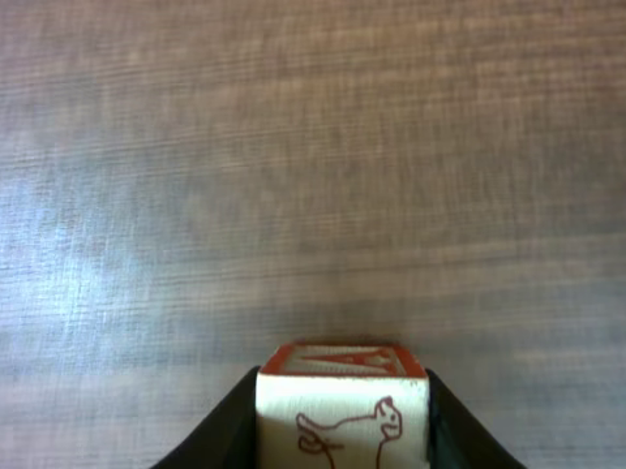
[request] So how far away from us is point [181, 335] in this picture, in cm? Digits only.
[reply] 10.4
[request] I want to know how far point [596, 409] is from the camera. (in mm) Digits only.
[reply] 94
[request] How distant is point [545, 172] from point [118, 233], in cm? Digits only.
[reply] 10.5
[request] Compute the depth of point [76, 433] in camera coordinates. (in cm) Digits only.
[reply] 10.6
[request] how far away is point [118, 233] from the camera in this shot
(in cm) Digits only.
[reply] 10.7
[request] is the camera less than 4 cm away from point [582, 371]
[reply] Nope.
